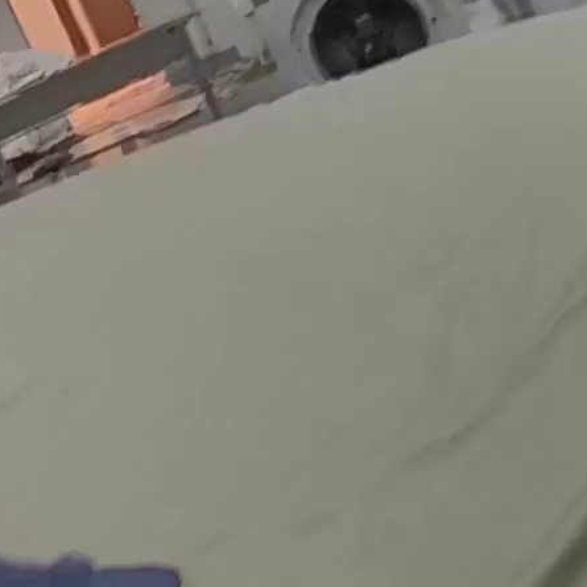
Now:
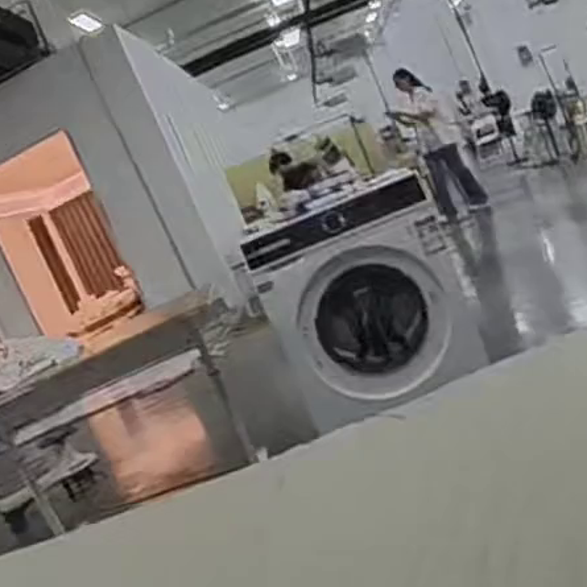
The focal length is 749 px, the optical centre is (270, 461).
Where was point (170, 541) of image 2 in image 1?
[129, 185]
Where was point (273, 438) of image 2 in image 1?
hidden
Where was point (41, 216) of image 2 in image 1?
out of view
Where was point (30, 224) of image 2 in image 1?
out of view
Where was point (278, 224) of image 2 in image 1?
out of view
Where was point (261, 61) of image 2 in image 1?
out of view
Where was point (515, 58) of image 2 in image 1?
out of view
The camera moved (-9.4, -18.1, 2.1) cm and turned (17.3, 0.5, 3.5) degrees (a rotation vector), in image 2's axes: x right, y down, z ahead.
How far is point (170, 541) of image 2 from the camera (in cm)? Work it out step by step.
In image 1: (129, 185)
Lens distortion: too large to triangulate
Depth by eye: about 104.0 cm
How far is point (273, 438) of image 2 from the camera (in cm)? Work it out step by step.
In image 1: hidden, so can't triangulate
Depth by eye: about 322.3 cm
